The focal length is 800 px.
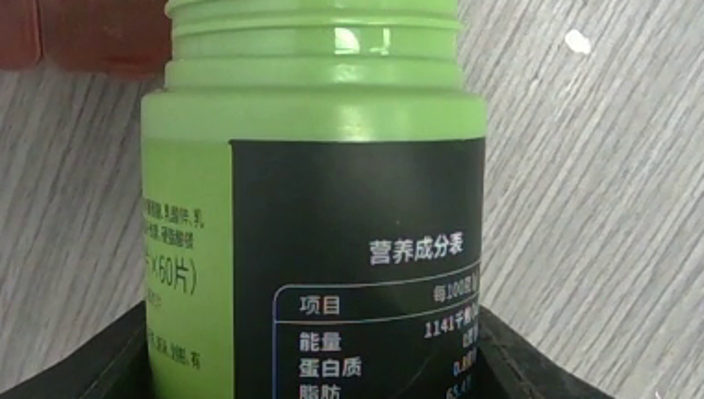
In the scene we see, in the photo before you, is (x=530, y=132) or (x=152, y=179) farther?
(x=530, y=132)

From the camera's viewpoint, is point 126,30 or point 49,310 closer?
point 126,30

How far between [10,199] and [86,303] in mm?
29

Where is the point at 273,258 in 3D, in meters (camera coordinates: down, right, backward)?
(0.007, -0.009, -0.094)

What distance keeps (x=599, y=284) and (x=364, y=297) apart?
0.355ft

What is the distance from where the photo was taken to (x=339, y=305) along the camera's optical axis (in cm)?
9.5

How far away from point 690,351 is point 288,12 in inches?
5.80

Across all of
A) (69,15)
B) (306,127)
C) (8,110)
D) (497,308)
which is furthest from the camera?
(497,308)

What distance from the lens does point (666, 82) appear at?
0.172 metres

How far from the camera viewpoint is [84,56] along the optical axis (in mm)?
141

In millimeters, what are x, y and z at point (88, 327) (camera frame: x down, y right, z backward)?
(30, -62, -184)

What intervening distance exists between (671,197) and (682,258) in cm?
1.6

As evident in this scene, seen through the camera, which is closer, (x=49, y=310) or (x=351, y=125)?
(x=351, y=125)

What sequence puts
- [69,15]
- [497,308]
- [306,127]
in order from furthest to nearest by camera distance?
1. [497,308]
2. [69,15]
3. [306,127]

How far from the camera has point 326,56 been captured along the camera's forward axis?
9.5 centimetres

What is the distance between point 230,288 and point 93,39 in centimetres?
6.6

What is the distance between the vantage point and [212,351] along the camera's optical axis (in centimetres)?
9.9

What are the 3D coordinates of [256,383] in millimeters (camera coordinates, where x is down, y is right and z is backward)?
(22, -12, -97)

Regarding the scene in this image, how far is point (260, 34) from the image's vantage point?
0.315 feet

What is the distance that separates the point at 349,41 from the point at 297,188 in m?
0.019

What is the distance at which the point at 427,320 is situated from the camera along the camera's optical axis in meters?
0.101

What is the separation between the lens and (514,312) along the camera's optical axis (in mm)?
189

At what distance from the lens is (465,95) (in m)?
0.105
